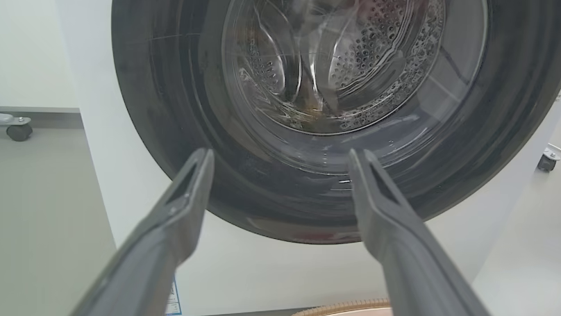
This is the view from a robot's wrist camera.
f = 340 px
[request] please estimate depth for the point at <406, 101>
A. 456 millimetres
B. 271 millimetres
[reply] A
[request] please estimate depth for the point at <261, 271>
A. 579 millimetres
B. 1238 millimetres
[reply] A
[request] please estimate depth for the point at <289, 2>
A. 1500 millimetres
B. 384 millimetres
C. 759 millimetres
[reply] B
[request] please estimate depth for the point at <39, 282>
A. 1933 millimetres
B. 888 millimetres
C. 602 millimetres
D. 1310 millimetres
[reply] C
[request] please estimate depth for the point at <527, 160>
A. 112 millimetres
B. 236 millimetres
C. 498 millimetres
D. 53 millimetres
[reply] C
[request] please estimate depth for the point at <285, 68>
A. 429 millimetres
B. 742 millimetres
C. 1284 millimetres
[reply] A
